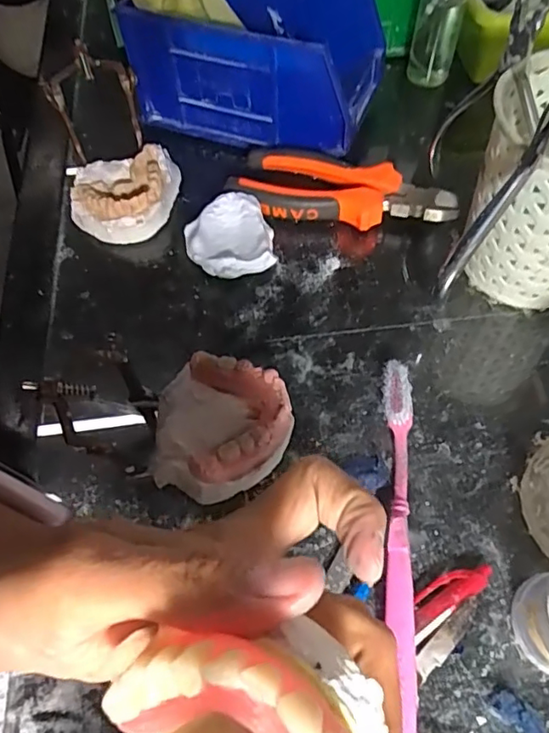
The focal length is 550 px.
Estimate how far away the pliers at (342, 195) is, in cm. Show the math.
Opposite edges: (227, 179), (459, 208)
Real span across the view ≈ 16.3 cm
Span in pixels = √((459 − 227)² + (208 − 179)²) = 234 px
Distance = focal length × real span ÷ span in pixels = 550 × 16.3 ÷ 234 = 38.3 cm
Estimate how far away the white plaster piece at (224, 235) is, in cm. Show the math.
Opposite edges: (184, 235), (273, 235)
Real span across the view ≈ 5.9 cm
Span in pixels = 273 − 184 = 89 px
Distance = focal length × real span ÷ span in pixels = 550 × 5.9 ÷ 89 = 36.5 cm
